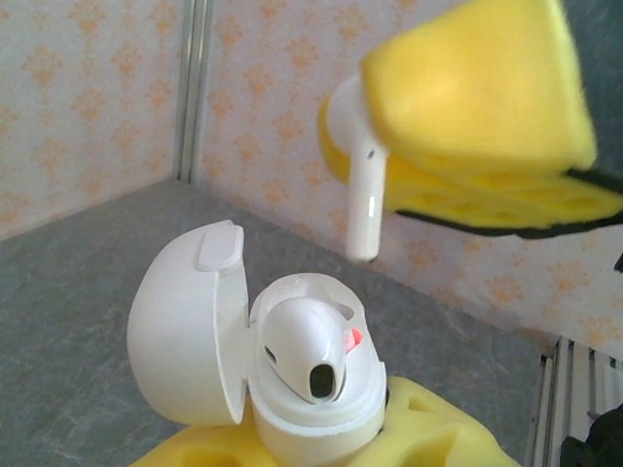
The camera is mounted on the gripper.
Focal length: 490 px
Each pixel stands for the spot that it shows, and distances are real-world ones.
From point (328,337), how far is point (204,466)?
2.6 cm
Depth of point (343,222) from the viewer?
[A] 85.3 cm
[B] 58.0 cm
[A]
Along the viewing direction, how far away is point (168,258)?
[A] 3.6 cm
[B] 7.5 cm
[B]
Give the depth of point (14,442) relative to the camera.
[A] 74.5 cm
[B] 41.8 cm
[B]
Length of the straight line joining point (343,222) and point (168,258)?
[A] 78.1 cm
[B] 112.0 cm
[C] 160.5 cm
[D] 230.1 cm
[A]
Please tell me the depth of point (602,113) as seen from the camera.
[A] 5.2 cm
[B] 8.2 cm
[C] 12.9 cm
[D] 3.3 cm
[B]
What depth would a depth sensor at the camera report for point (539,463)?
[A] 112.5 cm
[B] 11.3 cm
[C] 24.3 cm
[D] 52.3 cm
[D]
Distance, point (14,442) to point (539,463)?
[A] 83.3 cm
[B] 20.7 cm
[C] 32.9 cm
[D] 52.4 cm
[D]
